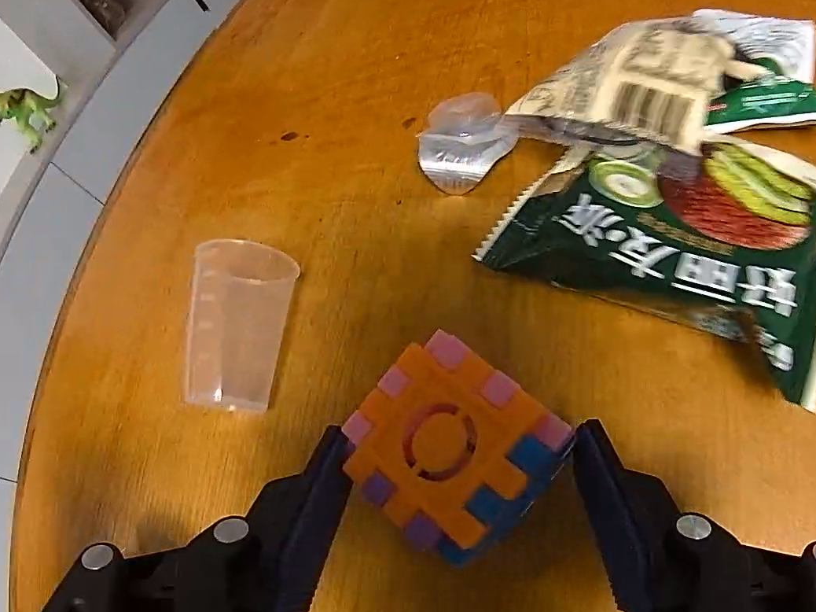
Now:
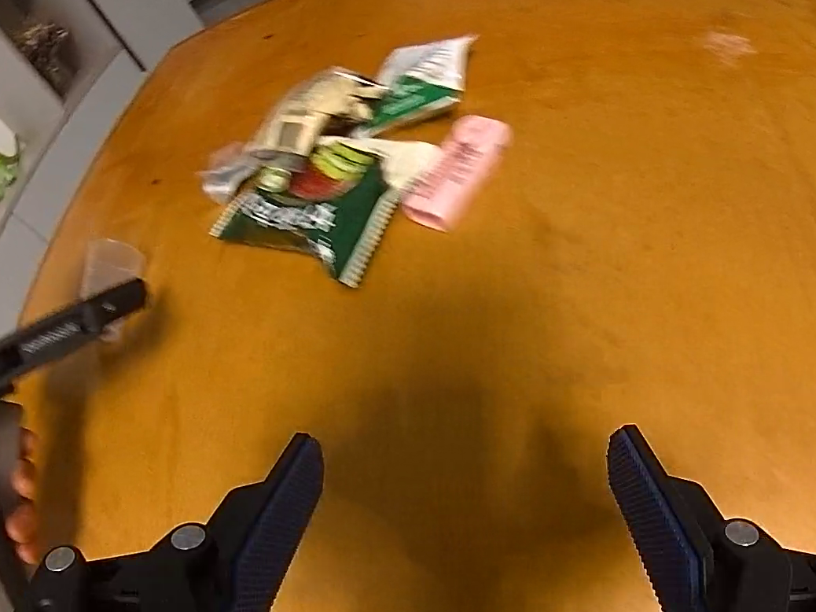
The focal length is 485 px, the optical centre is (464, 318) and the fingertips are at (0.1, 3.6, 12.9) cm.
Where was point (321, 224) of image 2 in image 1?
[778, 301]
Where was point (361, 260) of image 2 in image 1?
out of view
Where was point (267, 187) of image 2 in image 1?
[620, 196]
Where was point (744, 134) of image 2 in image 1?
out of view
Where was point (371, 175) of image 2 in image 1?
[814, 223]
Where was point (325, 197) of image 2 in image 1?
[759, 248]
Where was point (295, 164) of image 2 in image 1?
[675, 166]
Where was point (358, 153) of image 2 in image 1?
[783, 178]
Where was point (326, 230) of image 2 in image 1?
[785, 314]
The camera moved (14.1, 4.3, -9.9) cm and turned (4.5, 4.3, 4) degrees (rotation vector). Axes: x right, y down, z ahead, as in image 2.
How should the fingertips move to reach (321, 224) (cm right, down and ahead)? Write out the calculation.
Match in image 1: (778, 301)
Lens distortion: too large to triangulate
Depth by eye ≈ 21.3 cm
Right of the camera ≈ -6.5 cm
Down from the camera ≈ -4.3 cm
From the fingertips = (right, down, depth) - fingertips = (-6.5, -4.3, 21.3) - (0.1, 3.6, 12.9) = (-6.6, -7.9, 8.4) cm
Between the fingers? no
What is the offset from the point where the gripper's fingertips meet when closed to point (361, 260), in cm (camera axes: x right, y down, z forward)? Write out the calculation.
Match in image 1: out of view, so can't triangulate
Depth by eye ≈ 21.6 cm
Right of the camera = (x - centre x) × depth / focal length = (361 - 464) × 21.6 / 485 = -4.6 cm
Down from the camera = (y - centre y) × depth / focal length = (260 - 318) × 21.6 / 485 = -2.6 cm
From the fingertips = (right, down, depth) - fingertips = (-4.6, -2.6, 21.6) - (0.1, 3.6, 12.9) = (-4.7, -6.2, 8.7) cm
Between the fingers? no
